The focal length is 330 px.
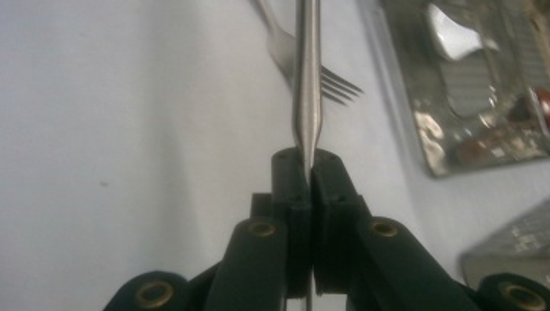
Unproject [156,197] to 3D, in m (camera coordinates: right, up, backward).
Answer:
(-0.054, -0.019, -0.150)

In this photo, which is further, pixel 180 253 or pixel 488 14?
pixel 488 14

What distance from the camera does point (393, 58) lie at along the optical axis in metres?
0.245

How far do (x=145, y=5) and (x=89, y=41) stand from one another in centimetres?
3.5

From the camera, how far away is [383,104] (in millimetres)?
230

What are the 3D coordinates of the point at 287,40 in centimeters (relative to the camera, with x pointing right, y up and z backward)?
(0.8, 7.1, -20.4)

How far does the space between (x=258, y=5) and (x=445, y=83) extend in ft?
0.422

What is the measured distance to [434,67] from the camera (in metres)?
0.218

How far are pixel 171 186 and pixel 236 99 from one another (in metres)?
0.058

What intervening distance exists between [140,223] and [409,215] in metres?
0.165

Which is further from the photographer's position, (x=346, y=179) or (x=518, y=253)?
(x=518, y=253)

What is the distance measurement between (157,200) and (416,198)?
0.168 m

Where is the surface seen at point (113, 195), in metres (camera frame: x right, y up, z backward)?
(-0.069, -0.017, -0.142)

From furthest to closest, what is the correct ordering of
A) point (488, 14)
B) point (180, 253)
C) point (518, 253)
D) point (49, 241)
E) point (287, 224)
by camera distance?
1. point (518, 253)
2. point (488, 14)
3. point (180, 253)
4. point (49, 241)
5. point (287, 224)

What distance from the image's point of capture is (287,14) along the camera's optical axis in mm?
208

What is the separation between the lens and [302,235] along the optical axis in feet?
0.251

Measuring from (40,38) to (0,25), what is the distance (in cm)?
1.4

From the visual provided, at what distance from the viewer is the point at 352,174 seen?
20.5cm

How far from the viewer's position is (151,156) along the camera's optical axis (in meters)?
0.152

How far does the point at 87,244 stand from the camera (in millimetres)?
134

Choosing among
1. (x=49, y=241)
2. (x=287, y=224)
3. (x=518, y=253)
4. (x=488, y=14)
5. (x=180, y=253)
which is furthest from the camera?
(x=518, y=253)

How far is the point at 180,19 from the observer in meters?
0.174

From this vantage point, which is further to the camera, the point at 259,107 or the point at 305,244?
the point at 259,107
